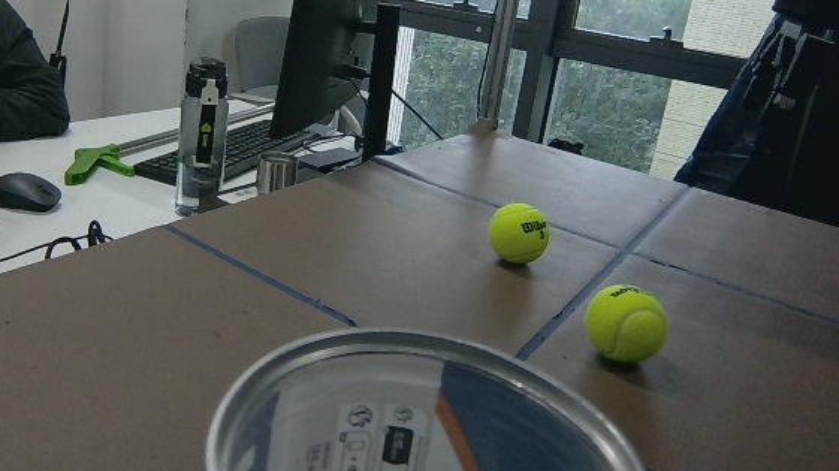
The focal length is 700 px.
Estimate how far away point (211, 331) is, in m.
0.579
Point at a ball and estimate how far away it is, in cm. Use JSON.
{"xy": [624, 319], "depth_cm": 59.2}
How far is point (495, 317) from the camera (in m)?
0.663
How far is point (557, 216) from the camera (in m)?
0.963
